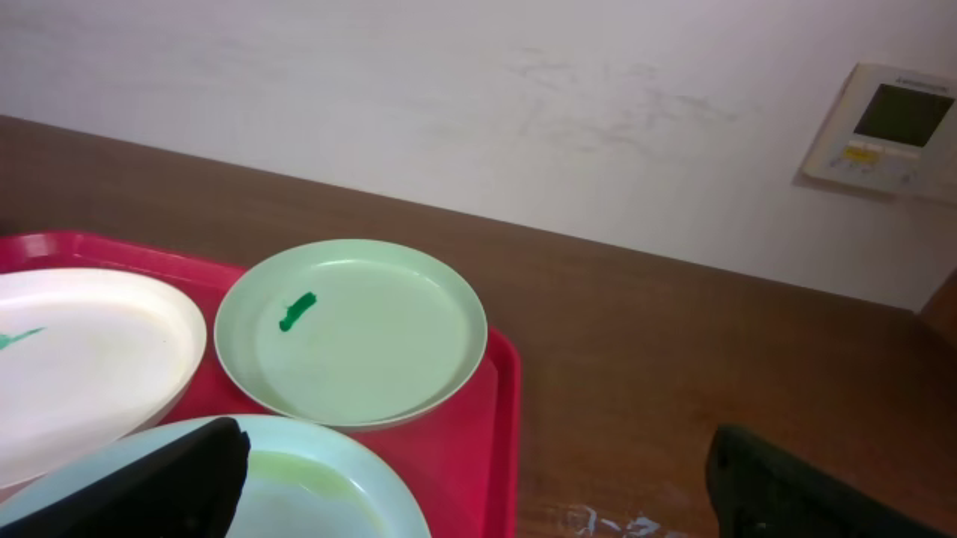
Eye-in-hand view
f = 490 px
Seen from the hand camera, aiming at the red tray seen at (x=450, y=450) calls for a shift down.
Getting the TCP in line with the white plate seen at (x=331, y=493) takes 3.0 in left and 5.6 in down.
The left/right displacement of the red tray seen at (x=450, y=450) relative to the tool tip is 0.6 in left.
